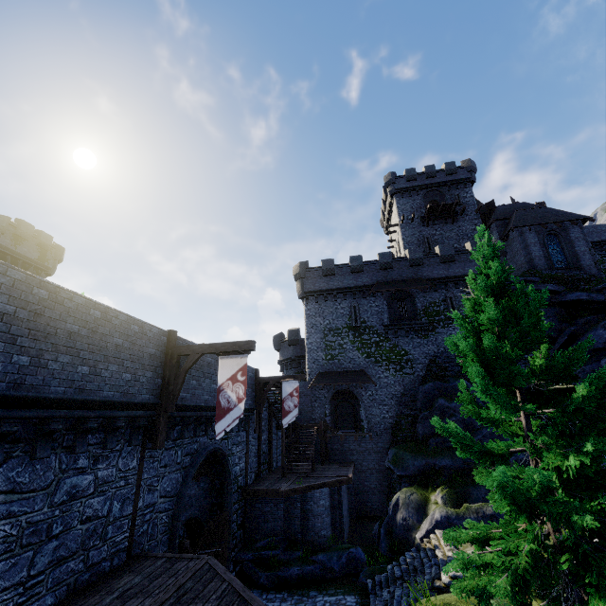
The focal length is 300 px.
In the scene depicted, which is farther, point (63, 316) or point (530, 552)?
point (63, 316)

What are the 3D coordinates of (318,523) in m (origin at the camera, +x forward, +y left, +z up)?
(17.55, -0.90, -12.75)

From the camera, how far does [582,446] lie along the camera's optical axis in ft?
14.6

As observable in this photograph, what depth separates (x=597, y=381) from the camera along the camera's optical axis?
502 cm

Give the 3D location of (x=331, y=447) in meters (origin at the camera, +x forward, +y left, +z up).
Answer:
(27.12, -2.59, -12.93)

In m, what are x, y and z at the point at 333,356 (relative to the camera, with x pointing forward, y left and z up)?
(29.95, -3.04, -5.29)

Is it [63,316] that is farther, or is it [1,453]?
[63,316]

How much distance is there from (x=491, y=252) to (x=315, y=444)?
25.0 meters

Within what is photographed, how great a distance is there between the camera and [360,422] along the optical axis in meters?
28.2

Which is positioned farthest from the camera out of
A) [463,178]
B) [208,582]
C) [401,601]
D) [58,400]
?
[463,178]

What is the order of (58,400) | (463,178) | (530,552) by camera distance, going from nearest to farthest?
(530,552) → (58,400) → (463,178)

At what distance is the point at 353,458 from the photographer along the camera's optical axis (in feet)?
86.9

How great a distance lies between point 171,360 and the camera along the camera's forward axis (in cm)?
1081

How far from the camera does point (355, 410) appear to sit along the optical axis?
1124 inches

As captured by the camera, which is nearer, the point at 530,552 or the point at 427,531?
the point at 530,552

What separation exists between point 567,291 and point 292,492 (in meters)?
27.9

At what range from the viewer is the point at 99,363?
8164mm

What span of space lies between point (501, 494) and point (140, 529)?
1055 cm

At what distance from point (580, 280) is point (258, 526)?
33081 mm

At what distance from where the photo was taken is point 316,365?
98.3 ft

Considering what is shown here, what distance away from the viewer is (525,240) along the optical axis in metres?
30.1

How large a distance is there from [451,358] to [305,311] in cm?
1462

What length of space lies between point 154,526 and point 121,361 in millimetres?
6115
